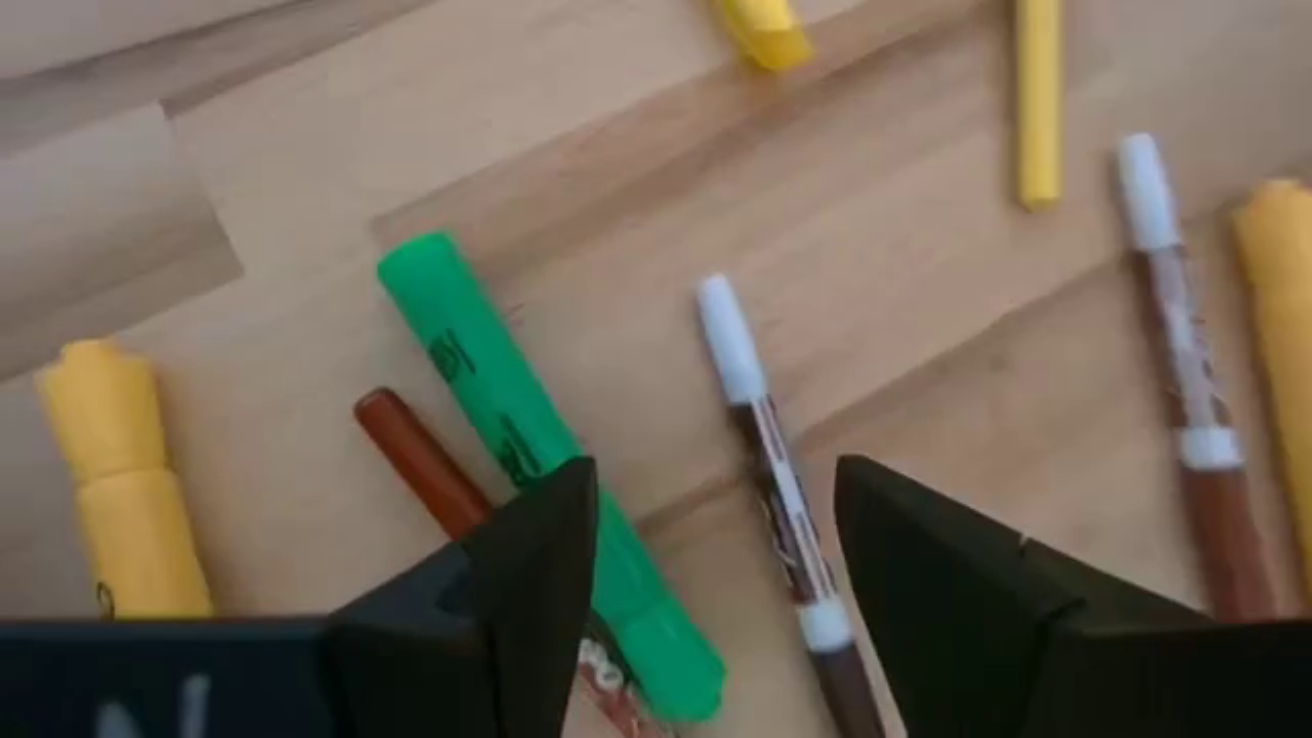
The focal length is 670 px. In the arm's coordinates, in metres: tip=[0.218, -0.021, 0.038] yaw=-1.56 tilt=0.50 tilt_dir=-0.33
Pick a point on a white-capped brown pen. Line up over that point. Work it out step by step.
White-capped brown pen: at (773, 462)
Going straight down, the gripper lands at: (666, 480)
Error right in the image ≈ 0.025 m
Error up in the image ≈ 0.004 m
Image right, in the arm's axes = (cos(yaw), sin(yaw)) = (cos(-1.56), sin(-1.56)) = (0.011, -1.000)
Image up, in the arm's axes = (-sin(yaw), cos(yaw)) = (1.000, 0.011)
Move = error right · image right + error up · image up = 0.025 · (0.011, -1.000) + 0.004 · (1.000, 0.011) = (0.004, -0.025) m
New position = tip + move = (0.218, -0.021) + (0.004, -0.025) = (0.222, -0.046) m
Distance to move = √(0.004² + (-0.025)²) = 0.025 m
Lined up before moving (within 0.02 m)? 0.025 ≥ 0.02, so no
